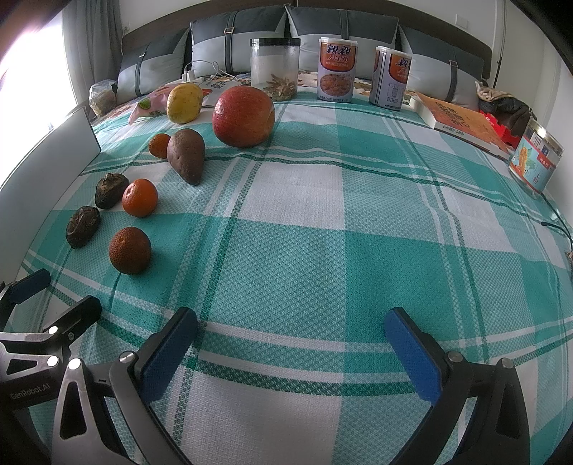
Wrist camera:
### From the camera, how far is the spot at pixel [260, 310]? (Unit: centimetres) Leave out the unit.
11.1

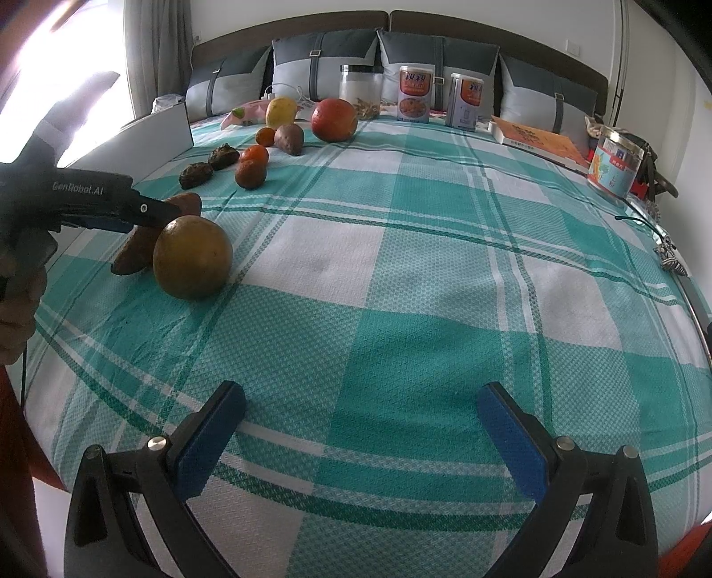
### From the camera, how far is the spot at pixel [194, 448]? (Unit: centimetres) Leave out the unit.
6.2

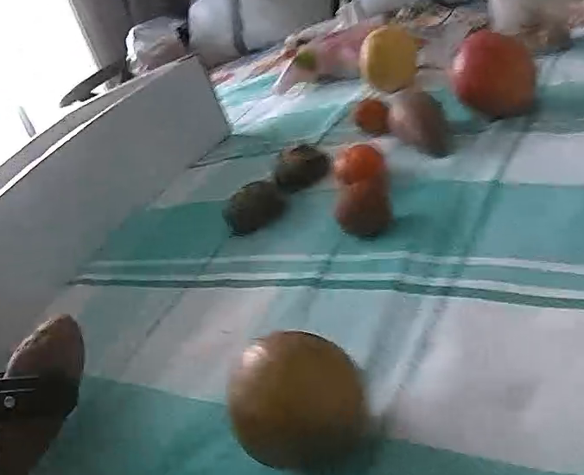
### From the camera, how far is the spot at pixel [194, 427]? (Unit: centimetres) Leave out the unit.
21.9

